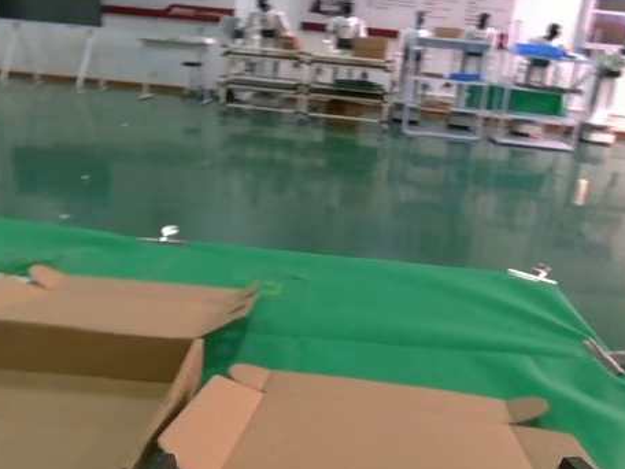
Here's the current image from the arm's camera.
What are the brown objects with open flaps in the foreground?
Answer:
Open cardboard boxes
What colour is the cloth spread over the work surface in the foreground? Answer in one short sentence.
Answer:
The cloth is green.
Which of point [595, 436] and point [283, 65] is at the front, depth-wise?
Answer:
point [595, 436]
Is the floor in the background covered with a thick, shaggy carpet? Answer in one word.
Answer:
No
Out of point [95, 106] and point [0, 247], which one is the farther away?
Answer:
point [95, 106]
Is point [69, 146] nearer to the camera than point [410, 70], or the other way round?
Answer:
point [69, 146]
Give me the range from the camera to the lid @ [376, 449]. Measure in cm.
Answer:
42
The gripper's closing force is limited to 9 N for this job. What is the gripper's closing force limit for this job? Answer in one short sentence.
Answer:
The closing force limit is 9 N.
